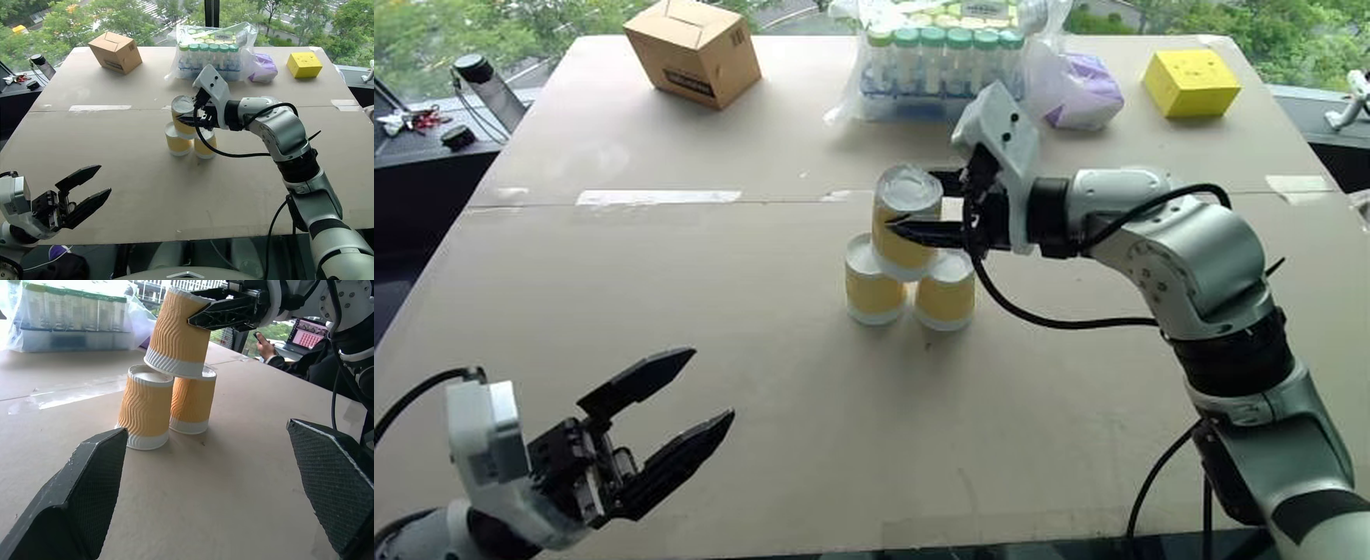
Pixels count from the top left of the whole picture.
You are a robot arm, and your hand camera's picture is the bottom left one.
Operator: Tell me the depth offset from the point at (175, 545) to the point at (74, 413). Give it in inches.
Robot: 4.5 inches
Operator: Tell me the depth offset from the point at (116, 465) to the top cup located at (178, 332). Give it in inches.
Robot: 5.9 inches
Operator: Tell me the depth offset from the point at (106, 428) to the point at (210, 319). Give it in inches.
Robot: -1.9 inches
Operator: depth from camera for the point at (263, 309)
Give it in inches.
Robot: 9.7 inches
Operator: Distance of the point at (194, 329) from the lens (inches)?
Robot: 9.3 inches
